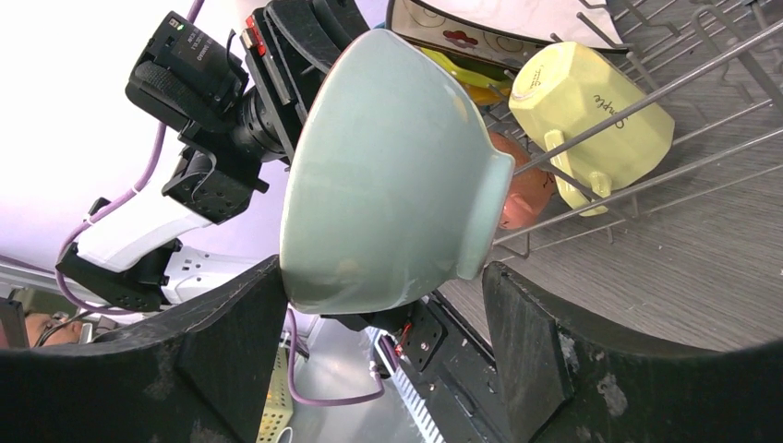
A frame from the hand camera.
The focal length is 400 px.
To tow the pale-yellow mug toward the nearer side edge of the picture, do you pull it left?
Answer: no
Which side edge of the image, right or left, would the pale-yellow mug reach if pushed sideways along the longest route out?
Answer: left
